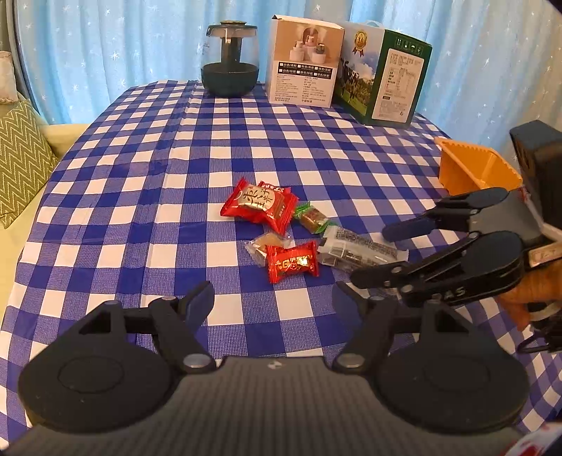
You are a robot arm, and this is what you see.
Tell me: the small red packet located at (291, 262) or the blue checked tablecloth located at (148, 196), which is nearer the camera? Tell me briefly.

That would be the small red packet.

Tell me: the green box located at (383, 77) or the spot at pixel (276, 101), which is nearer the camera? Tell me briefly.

That would be the green box located at (383, 77).

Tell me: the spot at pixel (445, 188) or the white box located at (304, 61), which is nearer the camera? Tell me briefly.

That would be the spot at pixel (445, 188).

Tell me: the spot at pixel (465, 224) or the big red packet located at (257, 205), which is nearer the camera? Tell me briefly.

That would be the spot at pixel (465, 224).

